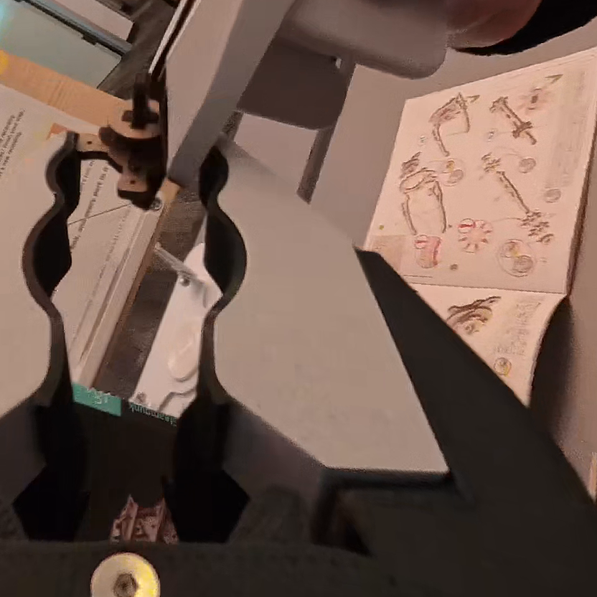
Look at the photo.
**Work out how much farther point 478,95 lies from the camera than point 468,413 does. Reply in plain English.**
The gap is 0.35 m.

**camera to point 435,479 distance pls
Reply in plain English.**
The camera is 0.07 m from point 435,479.

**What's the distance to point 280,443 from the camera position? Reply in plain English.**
Somewhere near 0.07 m.

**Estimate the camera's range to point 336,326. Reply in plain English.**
0.09 m from the camera.

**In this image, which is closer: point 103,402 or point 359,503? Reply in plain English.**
Point 359,503 is nearer the lens.

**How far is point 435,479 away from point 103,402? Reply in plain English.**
Best guess: 0.33 m.

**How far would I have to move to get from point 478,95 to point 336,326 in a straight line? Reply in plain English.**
0.39 m

